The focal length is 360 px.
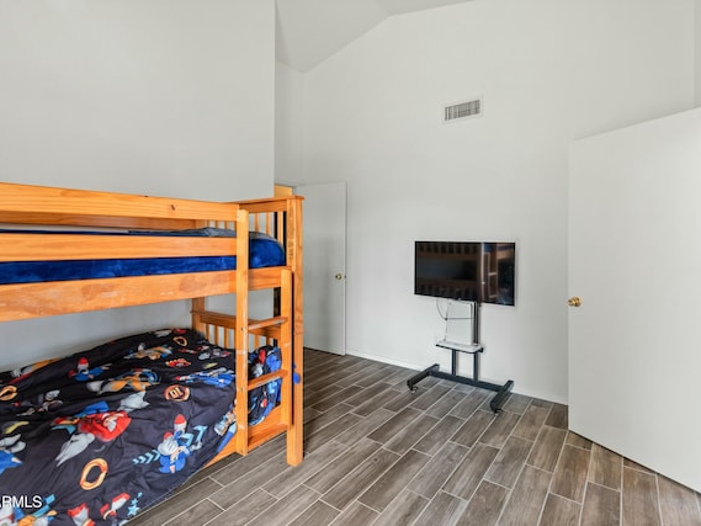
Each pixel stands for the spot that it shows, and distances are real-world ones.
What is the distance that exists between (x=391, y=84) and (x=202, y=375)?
3.45 m

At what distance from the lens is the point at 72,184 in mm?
2383

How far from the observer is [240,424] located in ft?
6.01

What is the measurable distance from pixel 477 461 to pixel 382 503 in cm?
72

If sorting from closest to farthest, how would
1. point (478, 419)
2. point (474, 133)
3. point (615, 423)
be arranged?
1. point (615, 423)
2. point (478, 419)
3. point (474, 133)

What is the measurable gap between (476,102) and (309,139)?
2.15 m

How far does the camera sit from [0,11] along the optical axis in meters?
2.09

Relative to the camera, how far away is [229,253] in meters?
1.80

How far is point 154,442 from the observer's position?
1.58 meters

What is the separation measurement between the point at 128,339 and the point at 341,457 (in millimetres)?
1658

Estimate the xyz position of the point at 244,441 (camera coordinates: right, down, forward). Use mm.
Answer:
(-546, 918, 1836)

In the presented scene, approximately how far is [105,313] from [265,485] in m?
1.65

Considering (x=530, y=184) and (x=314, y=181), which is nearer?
(x=530, y=184)

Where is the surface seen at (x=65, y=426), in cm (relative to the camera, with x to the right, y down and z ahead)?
(-118, 68, 147)

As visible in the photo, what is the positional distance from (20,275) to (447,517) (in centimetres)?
206

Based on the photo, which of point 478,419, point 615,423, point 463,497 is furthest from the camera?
point 478,419

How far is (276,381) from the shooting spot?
6.82 ft

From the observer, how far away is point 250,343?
350cm

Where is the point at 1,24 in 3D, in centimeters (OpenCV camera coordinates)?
(-206, -141, 209)

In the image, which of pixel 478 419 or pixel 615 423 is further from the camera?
pixel 478 419

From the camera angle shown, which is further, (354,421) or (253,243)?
(354,421)

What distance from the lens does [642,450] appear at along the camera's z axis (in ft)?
7.12

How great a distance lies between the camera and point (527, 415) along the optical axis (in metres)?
2.80
